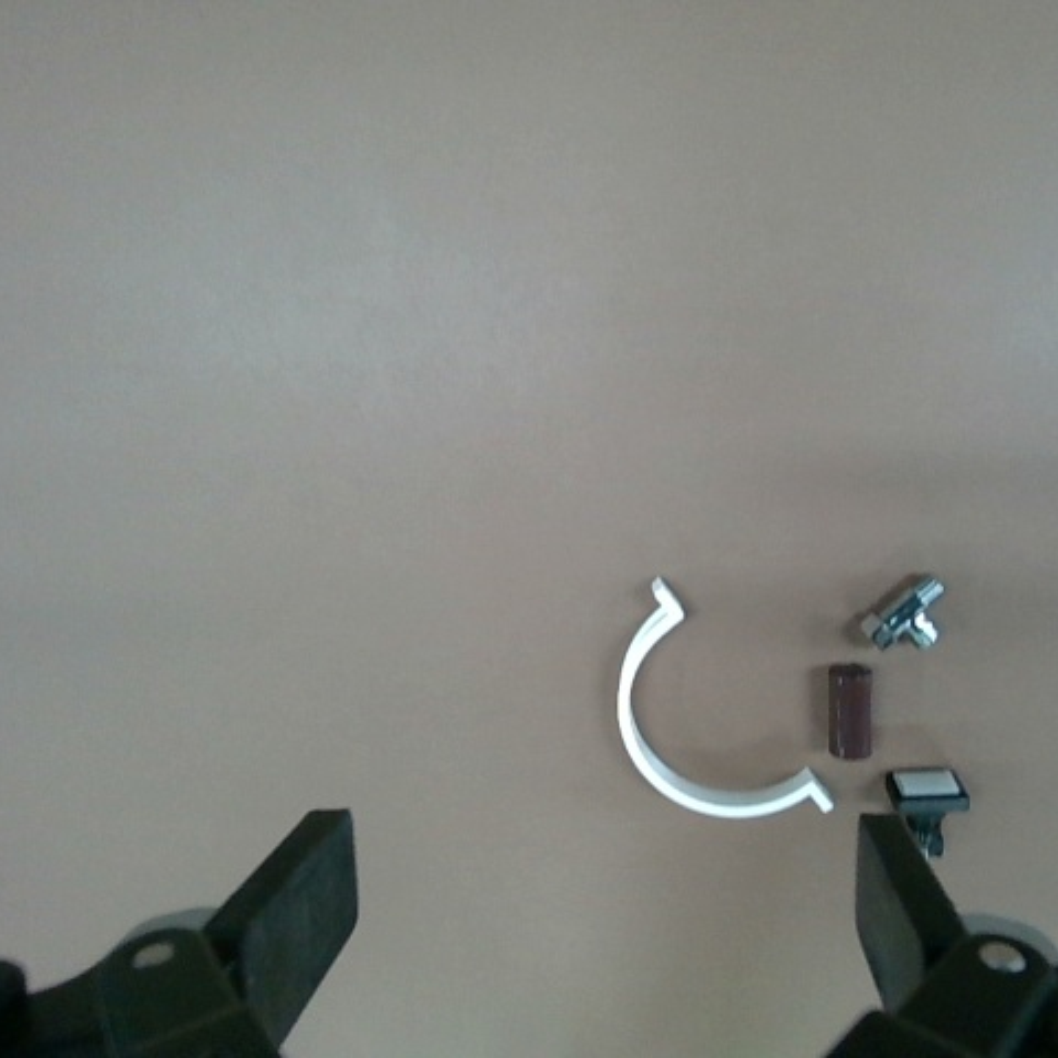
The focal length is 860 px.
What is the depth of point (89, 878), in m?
0.627
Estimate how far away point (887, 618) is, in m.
0.574
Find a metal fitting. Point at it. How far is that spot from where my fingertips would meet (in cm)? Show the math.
Where the fingertips would meet: at (605, 861), depth ≈ 16.4 cm
Metal fitting: at (904, 618), depth ≈ 57.3 cm
Forward = object depth − fingertip depth = 57.3 − 16.4 = 40.9 cm
Right of the fingertips ≈ 17.5 cm
Down from the fingertips ≈ -0.9 cm
Total distance = √(forward² + right² + down²) = √(40.9² + 17.5² + (-0.9)²) = 44.5 cm
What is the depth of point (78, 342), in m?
0.557
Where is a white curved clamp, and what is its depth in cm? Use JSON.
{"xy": [801, 787], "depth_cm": 59.4}
